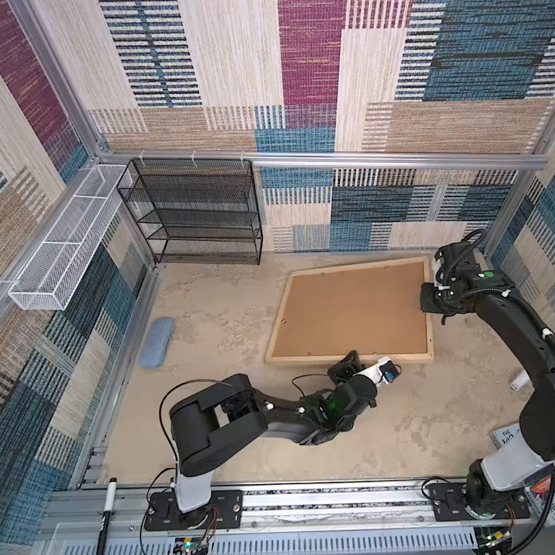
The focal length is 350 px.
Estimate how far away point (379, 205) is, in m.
1.137
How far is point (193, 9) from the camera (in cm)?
71.3
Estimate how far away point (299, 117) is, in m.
0.901
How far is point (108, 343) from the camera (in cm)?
100.6
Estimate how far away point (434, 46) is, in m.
0.782
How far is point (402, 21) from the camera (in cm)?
74.2
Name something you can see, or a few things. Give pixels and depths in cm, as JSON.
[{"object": "black wire mesh shelf", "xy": [190, 210], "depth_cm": 112.1}, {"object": "aluminium base rail", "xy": [295, 521], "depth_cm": 73.6}, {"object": "white wire mesh basket", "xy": [45, 281], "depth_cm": 71.1}]
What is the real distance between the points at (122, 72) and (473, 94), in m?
0.836
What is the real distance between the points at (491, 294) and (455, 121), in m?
0.564
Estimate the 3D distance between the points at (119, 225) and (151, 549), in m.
0.850
